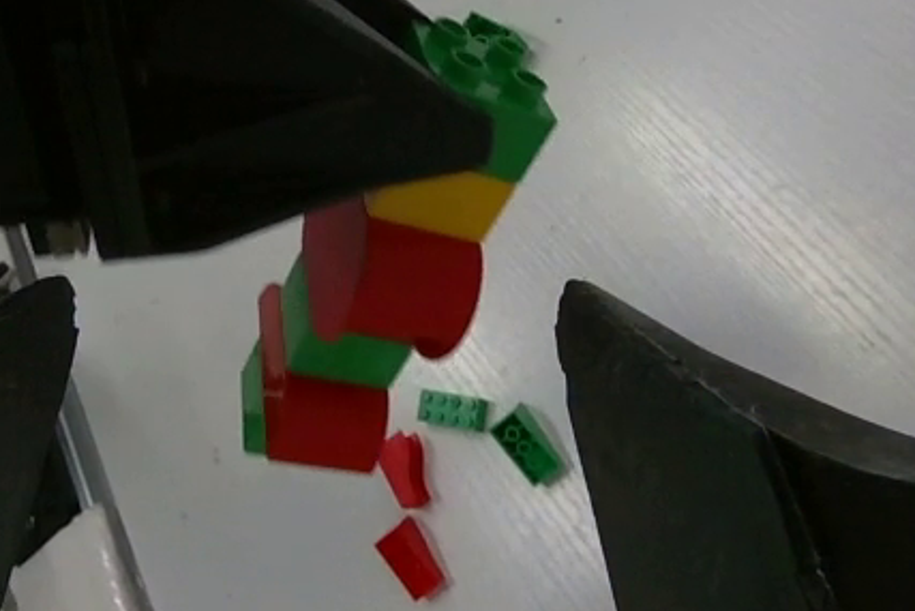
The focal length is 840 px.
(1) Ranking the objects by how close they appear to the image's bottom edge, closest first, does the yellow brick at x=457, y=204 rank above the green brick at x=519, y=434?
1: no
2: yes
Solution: 1
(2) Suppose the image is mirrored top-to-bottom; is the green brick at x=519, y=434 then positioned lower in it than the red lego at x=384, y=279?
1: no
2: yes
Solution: 1
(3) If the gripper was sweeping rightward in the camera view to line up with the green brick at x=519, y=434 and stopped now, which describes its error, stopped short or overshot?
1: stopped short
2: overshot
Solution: 1
